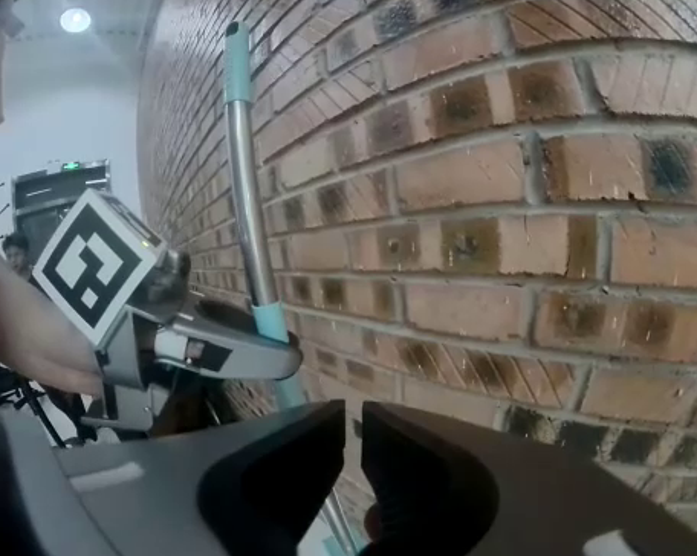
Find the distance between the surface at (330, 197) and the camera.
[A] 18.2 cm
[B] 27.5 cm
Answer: B
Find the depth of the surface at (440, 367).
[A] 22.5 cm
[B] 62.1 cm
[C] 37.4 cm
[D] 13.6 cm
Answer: A
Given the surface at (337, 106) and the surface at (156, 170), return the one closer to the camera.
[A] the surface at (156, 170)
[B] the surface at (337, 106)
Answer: B
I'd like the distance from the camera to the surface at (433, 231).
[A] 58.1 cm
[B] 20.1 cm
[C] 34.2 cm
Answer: B
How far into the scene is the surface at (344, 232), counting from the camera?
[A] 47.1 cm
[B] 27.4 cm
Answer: B
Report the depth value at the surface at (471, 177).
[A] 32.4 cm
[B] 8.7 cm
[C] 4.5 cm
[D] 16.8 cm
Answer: D
